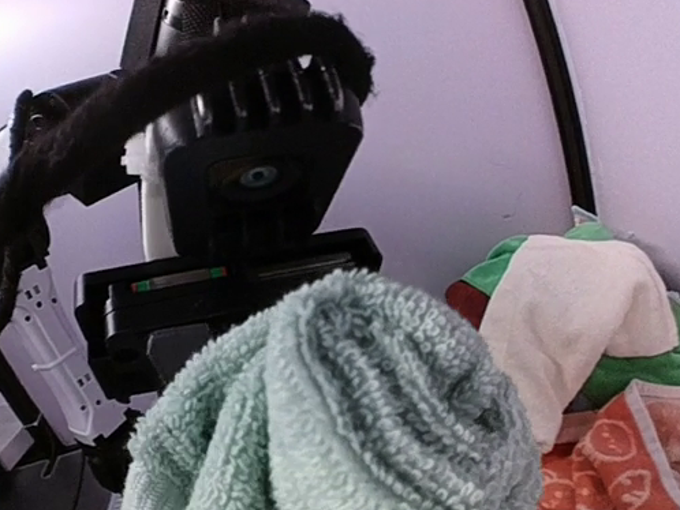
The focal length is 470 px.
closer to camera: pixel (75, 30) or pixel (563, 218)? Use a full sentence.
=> Of pixel (75, 30) and pixel (563, 218), the one in front from the camera's view is pixel (75, 30).
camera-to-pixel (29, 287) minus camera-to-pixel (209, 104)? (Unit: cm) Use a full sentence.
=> The distance from the camera to pixel (29, 287) minus the distance to pixel (209, 104) comes out to 30.3 cm.
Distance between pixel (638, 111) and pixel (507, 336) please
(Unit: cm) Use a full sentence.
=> A straight line from pixel (638, 111) to pixel (507, 336) would be 39.2 cm long.
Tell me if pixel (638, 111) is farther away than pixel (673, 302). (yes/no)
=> Yes
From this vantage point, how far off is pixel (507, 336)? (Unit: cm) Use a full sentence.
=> Along the camera's viewing axis, pixel (507, 336) is 43.4 cm out.
